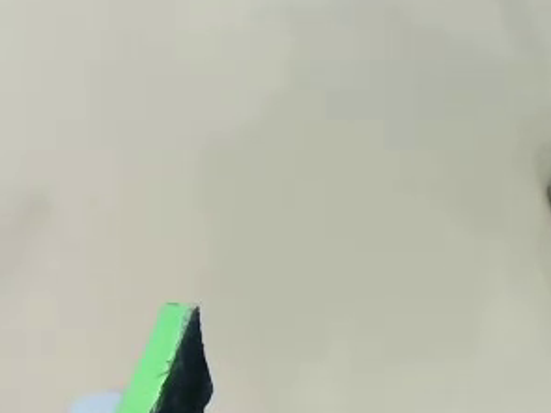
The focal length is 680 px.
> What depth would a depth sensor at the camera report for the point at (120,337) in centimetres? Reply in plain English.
The camera depth at the point at (120,337) is 36.2 centimeters.
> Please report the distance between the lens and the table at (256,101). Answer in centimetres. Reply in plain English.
The image puts the table at (256,101) at a depth of 46.4 centimeters.
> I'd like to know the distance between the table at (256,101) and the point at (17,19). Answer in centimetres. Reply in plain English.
Straight-line distance, the table at (256,101) to the point at (17,19): 17.1 centimeters.
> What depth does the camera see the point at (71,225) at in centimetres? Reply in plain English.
From the viewpoint of this photo, the point at (71,225) is 36.7 centimeters away.
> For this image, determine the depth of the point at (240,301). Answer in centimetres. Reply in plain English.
The distance between the lens and the point at (240,301) is 40.7 centimeters.
